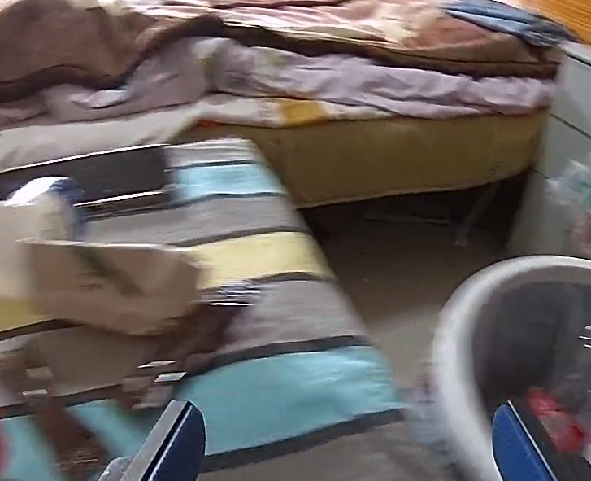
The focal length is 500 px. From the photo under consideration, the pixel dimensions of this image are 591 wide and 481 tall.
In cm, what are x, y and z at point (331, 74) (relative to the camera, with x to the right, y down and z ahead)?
(6.1, -30.9, 89.4)

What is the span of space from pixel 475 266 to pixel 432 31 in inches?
22.96

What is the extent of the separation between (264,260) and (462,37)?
948 mm

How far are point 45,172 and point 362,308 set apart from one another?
761mm

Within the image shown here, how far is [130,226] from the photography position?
12.83 inches

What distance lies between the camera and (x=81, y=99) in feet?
2.434

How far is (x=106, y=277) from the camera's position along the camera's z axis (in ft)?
0.736

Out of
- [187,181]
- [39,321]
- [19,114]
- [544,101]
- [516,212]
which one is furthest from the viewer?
[516,212]

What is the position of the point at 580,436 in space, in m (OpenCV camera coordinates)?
(0.192, 0.133, 0.282)

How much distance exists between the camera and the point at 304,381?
0.742ft

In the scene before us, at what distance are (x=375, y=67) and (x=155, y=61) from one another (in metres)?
0.414

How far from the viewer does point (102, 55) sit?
81.2cm

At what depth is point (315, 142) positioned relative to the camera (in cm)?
83.3

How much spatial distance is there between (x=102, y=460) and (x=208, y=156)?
27.6cm

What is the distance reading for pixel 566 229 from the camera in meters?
0.950

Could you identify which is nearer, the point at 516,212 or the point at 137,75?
the point at 137,75

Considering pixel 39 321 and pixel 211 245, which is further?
pixel 211 245

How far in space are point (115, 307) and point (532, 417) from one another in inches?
7.62

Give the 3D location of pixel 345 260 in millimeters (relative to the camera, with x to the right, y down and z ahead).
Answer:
(113, 46, 1136)

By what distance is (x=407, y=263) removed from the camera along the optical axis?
114.1 cm

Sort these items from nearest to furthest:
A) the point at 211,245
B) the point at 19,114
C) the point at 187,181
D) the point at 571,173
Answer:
the point at 211,245, the point at 187,181, the point at 19,114, the point at 571,173

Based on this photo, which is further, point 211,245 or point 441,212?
point 441,212

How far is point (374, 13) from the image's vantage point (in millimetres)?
1310
